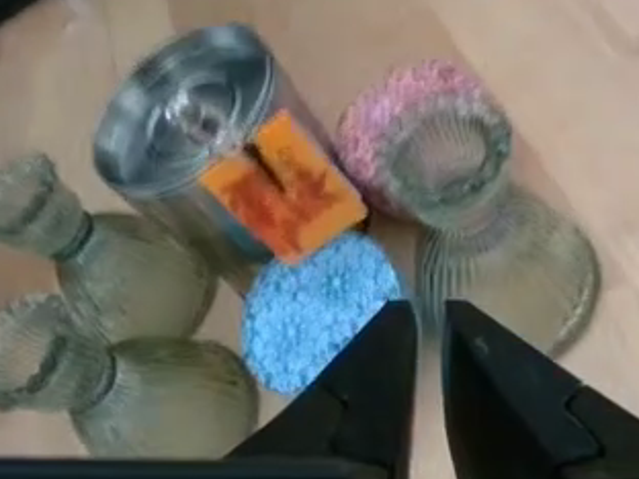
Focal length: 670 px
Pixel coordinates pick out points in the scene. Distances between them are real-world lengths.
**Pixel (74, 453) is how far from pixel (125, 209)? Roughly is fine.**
13 cm or so.

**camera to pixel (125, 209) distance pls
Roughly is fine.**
I'd say 37 cm.

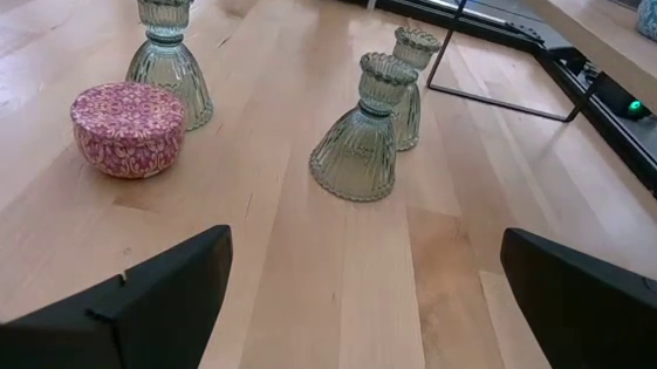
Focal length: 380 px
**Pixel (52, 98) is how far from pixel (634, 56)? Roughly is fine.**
37 cm or so.

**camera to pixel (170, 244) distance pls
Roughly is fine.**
I'd say 21 cm.

